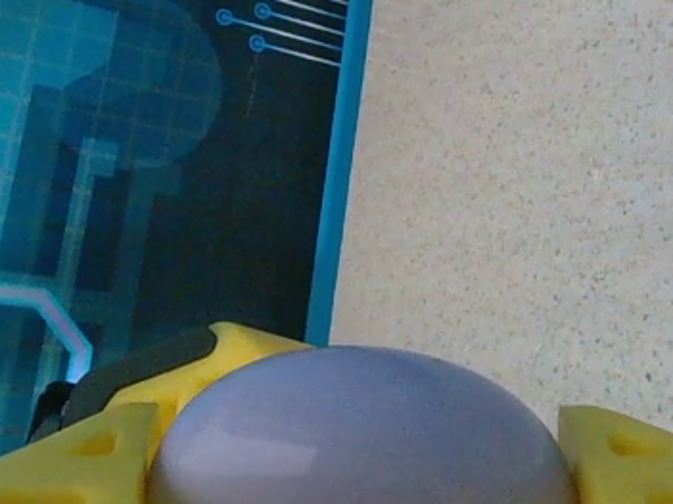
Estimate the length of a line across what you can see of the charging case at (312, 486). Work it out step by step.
Physical span ~ 4.1 cm
Edges: (150, 486), (572, 486)
Apparent span = 572 - 150 = 422 px
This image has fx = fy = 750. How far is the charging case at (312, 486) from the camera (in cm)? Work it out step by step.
Distance = focal length * physical span / apparent span = 750 * 4.1 / 422 = 7.3 cm
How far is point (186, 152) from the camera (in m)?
0.755
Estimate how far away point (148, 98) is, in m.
0.745
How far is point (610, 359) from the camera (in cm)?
38.6
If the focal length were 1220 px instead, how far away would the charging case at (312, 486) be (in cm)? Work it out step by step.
Distance = focal length * physical span / apparent span = 1220 * 4.1 / 422 = 11.9 cm
